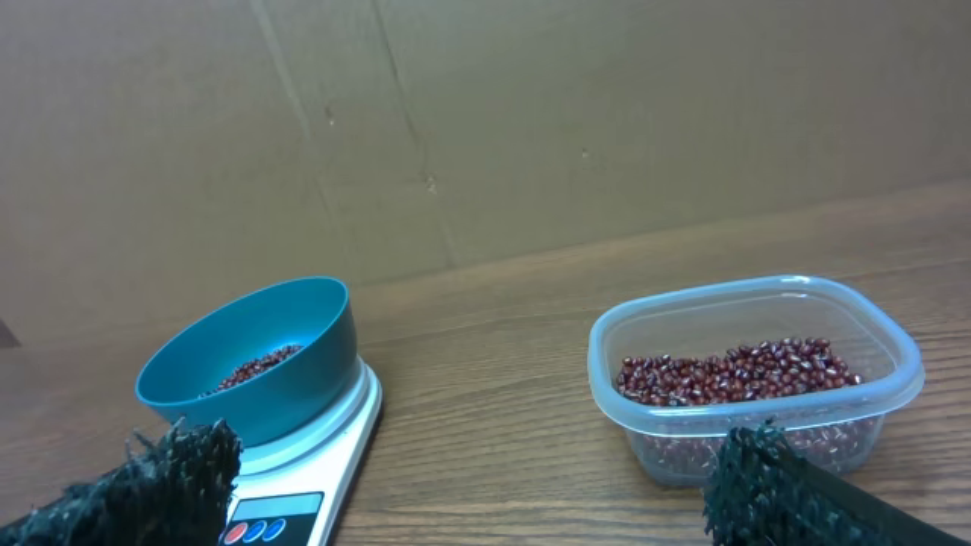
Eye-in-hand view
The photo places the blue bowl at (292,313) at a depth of 46.6 centimetres.
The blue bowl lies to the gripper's left.
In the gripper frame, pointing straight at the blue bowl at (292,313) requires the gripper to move down.
